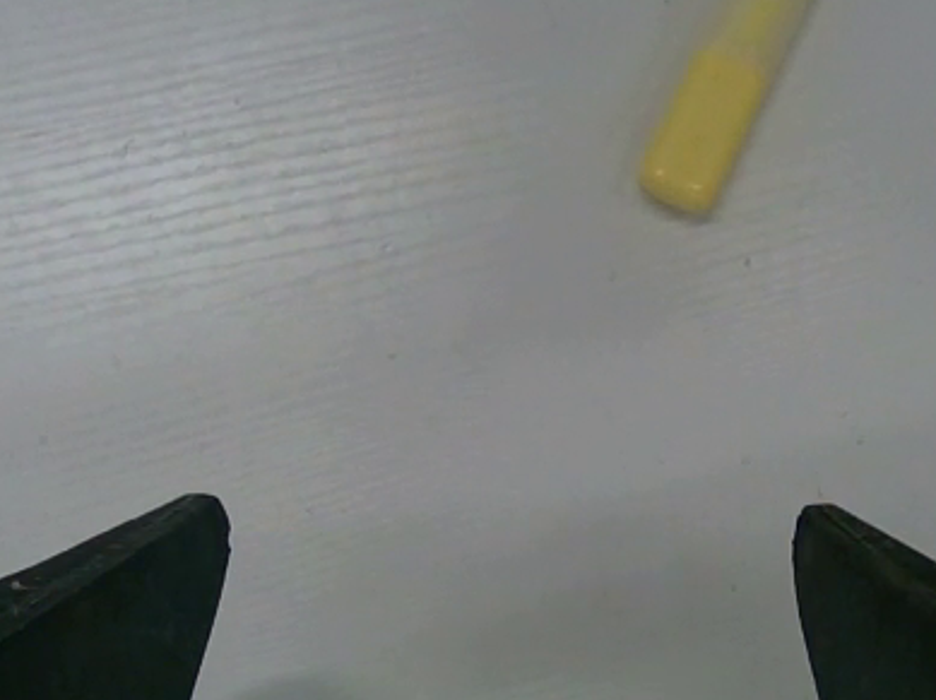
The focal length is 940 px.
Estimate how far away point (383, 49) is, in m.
0.27
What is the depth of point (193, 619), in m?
0.14
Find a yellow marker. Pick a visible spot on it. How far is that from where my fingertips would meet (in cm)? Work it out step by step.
Where the fingertips would meet: at (504, 518), depth ≈ 14.9 cm
Yellow marker: at (701, 133), depth ≈ 26.1 cm
Forward = object depth - fingertip depth = 26.1 - 14.9 = 11.2 cm
Right of the fingertips ≈ 5.1 cm
Down from the fingertips ≈ -9.4 cm
Total distance = √(forward² + right² + down²) = √(11.2² + 5.1² + (-9.4)²) = 15.5 cm
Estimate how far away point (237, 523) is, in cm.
27.4
